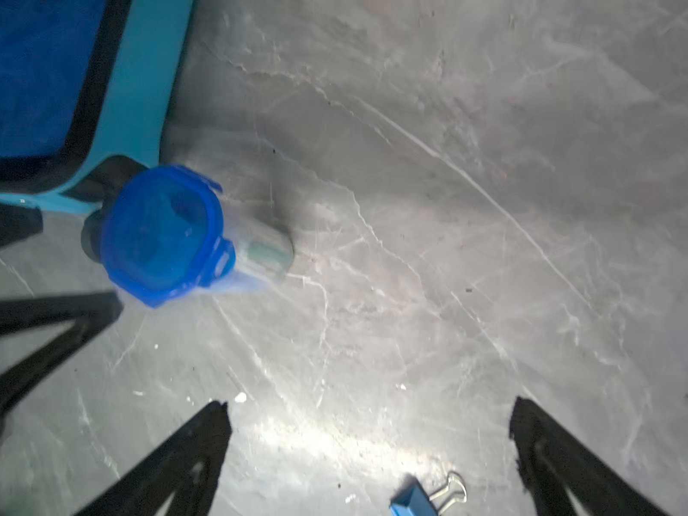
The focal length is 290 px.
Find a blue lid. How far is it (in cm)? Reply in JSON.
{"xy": [164, 248], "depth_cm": 19.3}
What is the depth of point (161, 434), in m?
0.324
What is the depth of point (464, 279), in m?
0.302
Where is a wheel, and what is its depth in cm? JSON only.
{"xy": [90, 235], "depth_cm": 30.4}
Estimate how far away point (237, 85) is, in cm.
37.2
